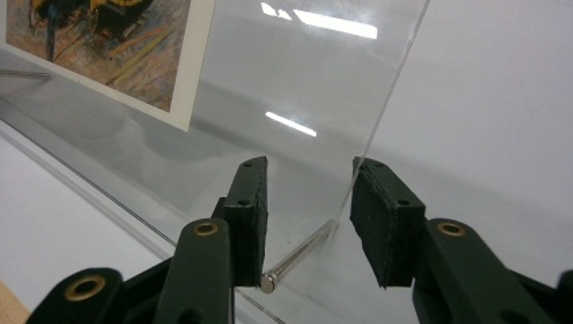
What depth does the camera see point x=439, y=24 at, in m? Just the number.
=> 0.300
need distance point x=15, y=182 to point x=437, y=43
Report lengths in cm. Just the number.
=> 37.2
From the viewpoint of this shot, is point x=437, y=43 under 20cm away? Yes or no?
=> No
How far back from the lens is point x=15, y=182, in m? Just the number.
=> 0.216
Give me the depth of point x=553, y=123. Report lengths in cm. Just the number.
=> 20.7
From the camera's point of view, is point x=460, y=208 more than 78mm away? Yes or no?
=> Yes
